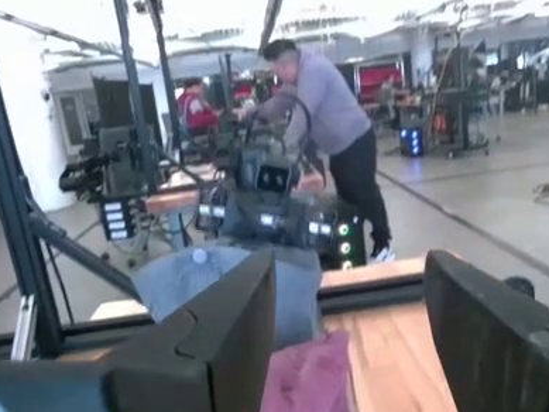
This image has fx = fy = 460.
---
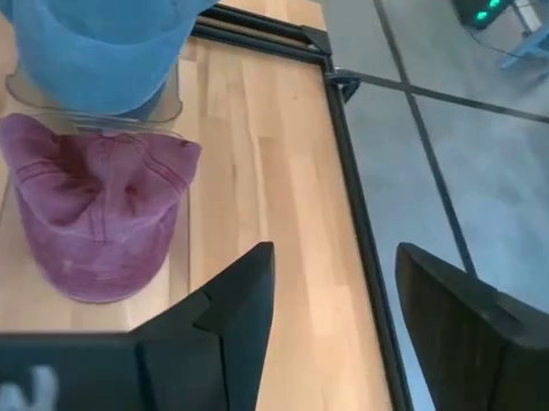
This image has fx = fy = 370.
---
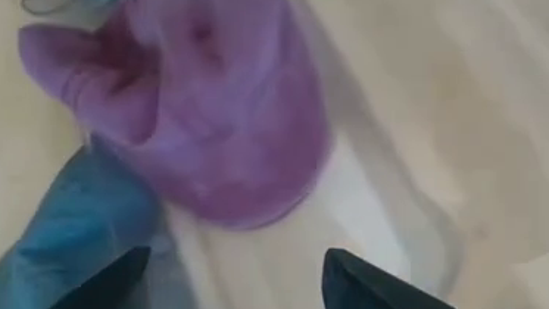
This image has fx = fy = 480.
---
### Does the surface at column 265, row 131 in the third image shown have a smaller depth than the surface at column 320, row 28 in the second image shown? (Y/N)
Y

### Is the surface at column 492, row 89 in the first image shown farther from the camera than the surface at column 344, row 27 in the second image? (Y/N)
Y

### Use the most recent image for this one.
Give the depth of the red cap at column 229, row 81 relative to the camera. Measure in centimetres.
26 cm

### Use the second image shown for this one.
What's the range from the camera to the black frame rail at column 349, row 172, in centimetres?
62 cm

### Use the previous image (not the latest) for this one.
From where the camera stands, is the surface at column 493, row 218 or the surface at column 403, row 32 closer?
the surface at column 493, row 218

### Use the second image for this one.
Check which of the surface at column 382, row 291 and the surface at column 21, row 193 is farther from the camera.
the surface at column 382, row 291

